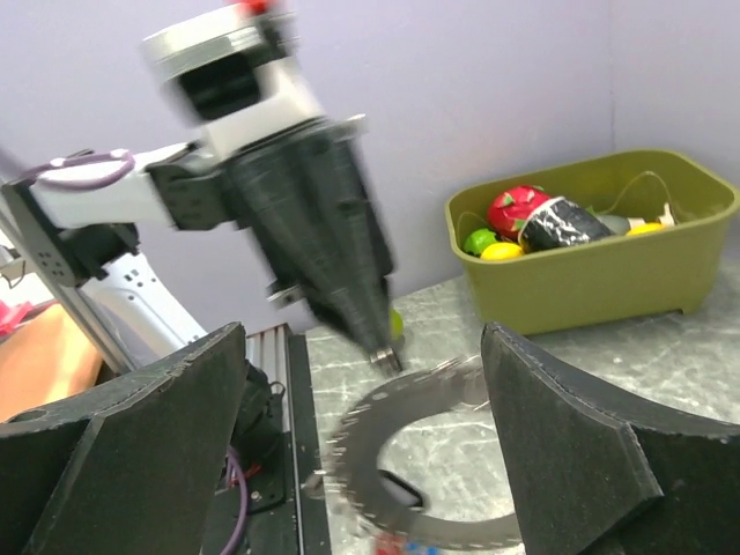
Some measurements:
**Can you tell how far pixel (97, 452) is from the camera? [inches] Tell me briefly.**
Looks like 2.8 in.

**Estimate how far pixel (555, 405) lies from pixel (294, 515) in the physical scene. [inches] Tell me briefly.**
Looks like 22.3 in.

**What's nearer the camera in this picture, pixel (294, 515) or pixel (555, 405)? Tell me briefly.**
Pixel (555, 405), I think.

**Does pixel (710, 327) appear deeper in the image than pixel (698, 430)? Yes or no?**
yes

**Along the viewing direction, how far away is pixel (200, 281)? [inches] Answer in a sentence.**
It's about 33.0 in away.

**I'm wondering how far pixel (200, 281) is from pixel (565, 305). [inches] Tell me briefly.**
Around 24.7 in, point to point.

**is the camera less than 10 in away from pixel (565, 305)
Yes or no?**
no

